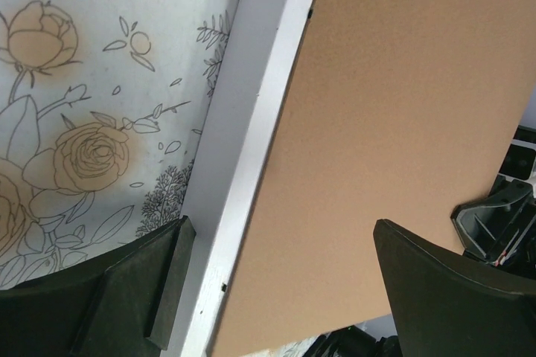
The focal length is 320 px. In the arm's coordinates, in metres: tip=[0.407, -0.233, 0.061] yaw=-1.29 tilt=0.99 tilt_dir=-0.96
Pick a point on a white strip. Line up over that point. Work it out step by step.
White strip: at (269, 21)
Going straight down, the gripper lands at: (251, 207)
Error right in the picture ≈ 0.019 m
Error up in the picture ≈ 0.081 m
Picture right, in the arm's axes = (cos(yaw), sin(yaw)) = (cos(-1.29), sin(-1.29)) = (0.277, -0.961)
Picture up, in the arm's axes = (-sin(yaw), cos(yaw)) = (0.961, 0.277)
Move = error right × picture right + error up × picture up = 0.019 × (0.277, -0.961) + 0.081 × (0.961, 0.277) = (0.083, 0.004) m
Goal = tip + move = (0.407, -0.233) + (0.083, 0.004) = (0.490, -0.229) m
Length of the move = √(0.083² + 0.004²) = 0.083 m
Already lined up (within 0.02 m)? 0.083 ≥ 0.02, so no
